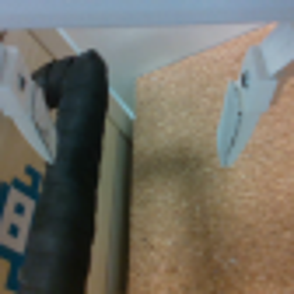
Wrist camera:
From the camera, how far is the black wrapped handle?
17.0 cm
